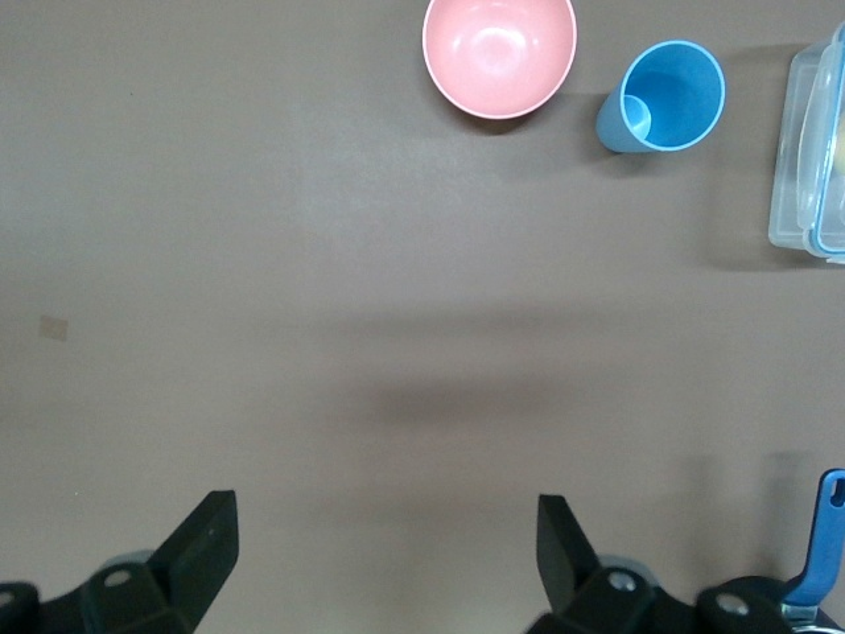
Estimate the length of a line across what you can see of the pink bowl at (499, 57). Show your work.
Physical size ≈ 13.2 cm
Edge pixels: (424, 60), (573, 60)
Size in pixels = 573 - 424 = 149 px
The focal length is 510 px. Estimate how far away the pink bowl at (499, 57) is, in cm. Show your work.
Depth = focal length × physical size / size in pixels = 510 × 13.2 / 149 = 45.2 cm
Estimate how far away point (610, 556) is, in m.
0.59
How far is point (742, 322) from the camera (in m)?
0.54
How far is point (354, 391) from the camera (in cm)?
55.6
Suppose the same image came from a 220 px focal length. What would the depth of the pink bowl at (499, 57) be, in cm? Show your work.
Depth = focal length × physical size / size in pixels = 220 × 13.2 / 149 = 19.5 cm
